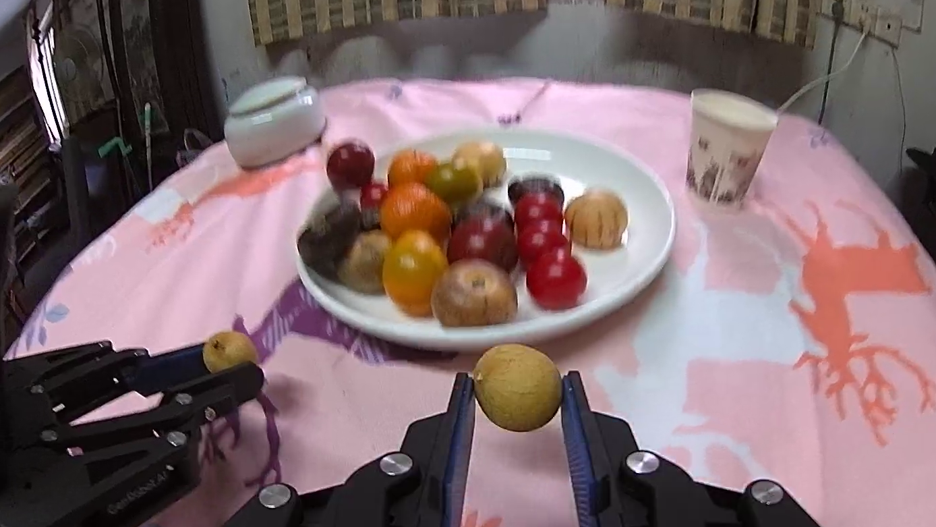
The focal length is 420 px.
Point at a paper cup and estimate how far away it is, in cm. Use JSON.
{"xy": [729, 127], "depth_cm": 25.3}
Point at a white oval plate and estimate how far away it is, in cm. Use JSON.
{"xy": [644, 239], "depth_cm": 25.8}
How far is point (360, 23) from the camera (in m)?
0.924
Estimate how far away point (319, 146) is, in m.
0.448
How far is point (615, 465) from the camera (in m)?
0.081
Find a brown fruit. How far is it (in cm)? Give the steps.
Pixel: (475, 291)
Edges: (432, 293), (516, 293)
Apparent size = 516 − 432 = 84 px
Physical size ≈ 4.0 cm
Depth = focal length × physical size / apparent size = 420 × 4.0 / 84 = 20.0 cm
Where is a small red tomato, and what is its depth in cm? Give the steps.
Pixel: (553, 276)
Edges: (535, 300), (579, 260)
Apparent size = √((579 − 535)² + (300 − 260)²) = 59 px
Physical size ≈ 3.1 cm
Depth = focal length × physical size / apparent size = 420 × 3.1 / 59 = 22.1 cm
